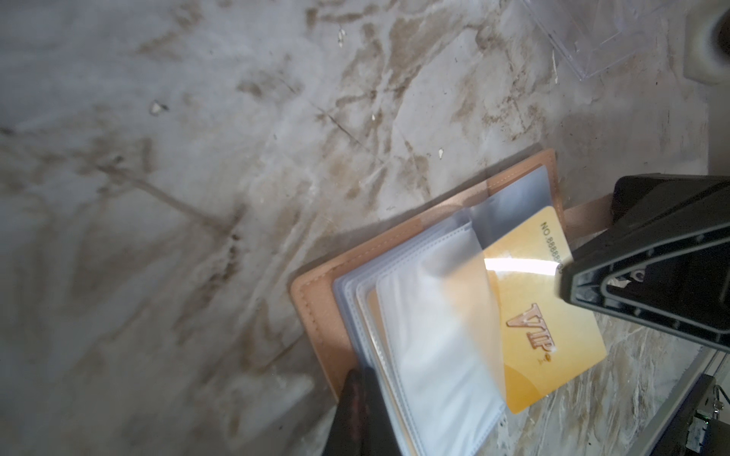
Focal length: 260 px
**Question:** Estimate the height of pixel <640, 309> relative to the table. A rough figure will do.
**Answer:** Its height is 5 centimetres.

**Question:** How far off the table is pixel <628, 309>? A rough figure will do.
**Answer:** It's 4 centimetres up.

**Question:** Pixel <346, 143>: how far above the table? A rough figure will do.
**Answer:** It's 0 centimetres up.

